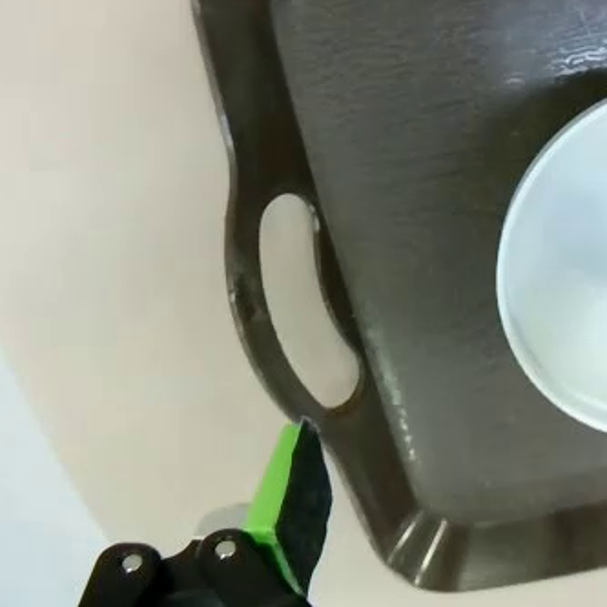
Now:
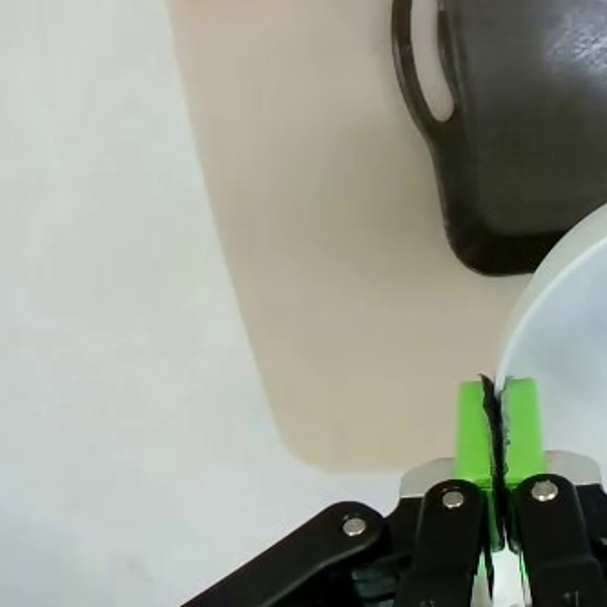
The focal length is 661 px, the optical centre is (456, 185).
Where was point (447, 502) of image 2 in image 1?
on the gripper
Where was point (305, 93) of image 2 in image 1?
[170, 369]
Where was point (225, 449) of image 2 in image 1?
hidden
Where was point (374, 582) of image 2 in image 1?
on the gripper
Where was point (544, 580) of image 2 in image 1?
on the gripper
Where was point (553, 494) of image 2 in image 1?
on the gripper
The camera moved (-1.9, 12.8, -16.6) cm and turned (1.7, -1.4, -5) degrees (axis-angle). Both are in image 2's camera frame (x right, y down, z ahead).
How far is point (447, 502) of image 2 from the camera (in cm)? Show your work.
Match in image 1: it moves with the camera, so can't triangulate
Estimated depth: about 9.9 cm
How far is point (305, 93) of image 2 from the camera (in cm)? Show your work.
Match in image 1: (170, 369)
Lens distortion: too large to triangulate
Estimated depth: about 40.6 cm
